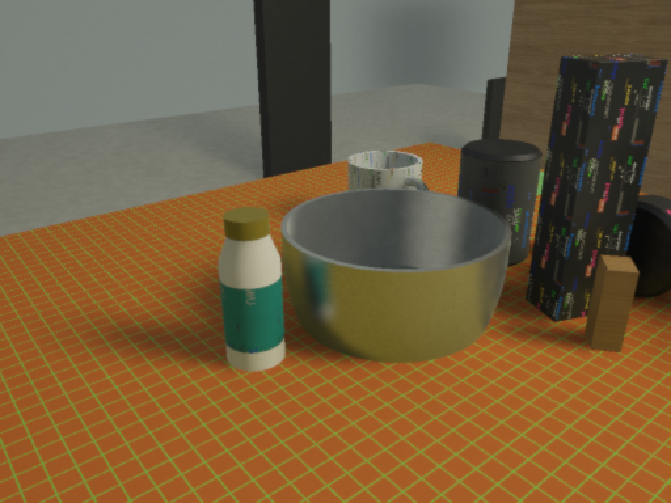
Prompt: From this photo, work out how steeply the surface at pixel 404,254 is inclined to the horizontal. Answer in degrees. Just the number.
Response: 76

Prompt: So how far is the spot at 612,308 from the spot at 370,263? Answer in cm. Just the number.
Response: 21.8

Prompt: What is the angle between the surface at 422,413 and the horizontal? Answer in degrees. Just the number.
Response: 0

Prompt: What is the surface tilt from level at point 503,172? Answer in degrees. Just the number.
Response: 90

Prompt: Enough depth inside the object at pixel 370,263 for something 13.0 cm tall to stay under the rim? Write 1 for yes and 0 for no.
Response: 0

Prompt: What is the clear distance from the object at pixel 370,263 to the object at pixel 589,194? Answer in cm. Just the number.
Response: 2.9

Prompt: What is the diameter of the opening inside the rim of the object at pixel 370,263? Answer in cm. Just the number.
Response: 16.9

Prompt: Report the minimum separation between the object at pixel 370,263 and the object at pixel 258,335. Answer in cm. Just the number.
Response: 1.5

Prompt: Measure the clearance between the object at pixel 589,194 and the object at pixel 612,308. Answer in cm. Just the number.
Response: 1.9

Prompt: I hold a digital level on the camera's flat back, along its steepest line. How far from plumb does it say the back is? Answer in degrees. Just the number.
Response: 24

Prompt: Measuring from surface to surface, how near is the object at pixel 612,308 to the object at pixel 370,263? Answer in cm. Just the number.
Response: 6.3

